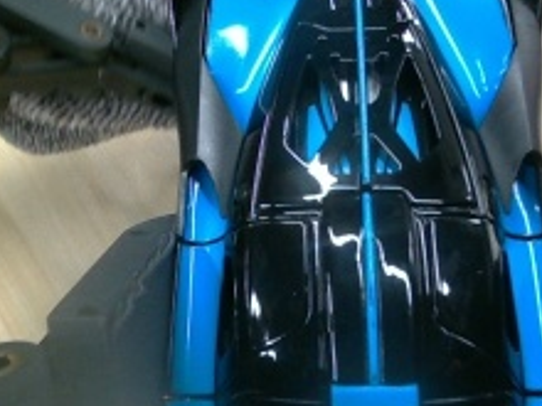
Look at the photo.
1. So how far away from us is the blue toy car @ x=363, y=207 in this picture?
81 mm
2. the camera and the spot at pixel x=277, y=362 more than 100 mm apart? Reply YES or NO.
NO
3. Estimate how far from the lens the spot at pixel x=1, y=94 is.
126 mm
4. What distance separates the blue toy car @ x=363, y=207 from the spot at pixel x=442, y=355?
25 mm
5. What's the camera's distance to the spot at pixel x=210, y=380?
78 mm
